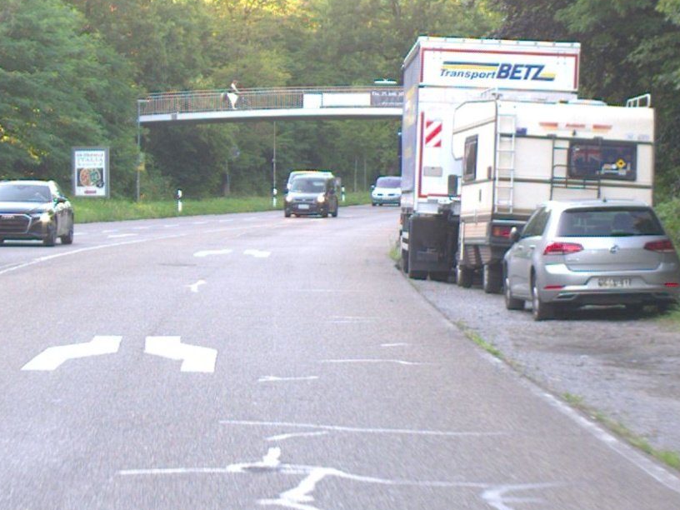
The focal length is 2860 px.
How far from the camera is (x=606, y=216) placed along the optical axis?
33.7 meters

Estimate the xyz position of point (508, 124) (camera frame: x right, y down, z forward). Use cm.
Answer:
(240, -184, 4082)

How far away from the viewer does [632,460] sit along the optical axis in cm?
1606

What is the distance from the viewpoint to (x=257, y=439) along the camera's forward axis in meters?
16.9

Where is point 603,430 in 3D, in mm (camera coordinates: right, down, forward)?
(1645, 1085, 17975)

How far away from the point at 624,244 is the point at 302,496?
20.2 m

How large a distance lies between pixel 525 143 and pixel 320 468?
2468 centimetres

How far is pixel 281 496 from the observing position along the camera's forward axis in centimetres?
1373

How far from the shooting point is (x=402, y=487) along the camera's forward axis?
14.3 metres

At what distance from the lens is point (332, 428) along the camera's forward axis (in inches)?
692

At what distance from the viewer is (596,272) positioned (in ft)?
111

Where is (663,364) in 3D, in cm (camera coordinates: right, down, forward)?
(291, 98, 2595)

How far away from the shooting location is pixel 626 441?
681 inches

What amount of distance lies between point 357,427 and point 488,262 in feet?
80.9

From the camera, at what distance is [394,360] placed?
958 inches
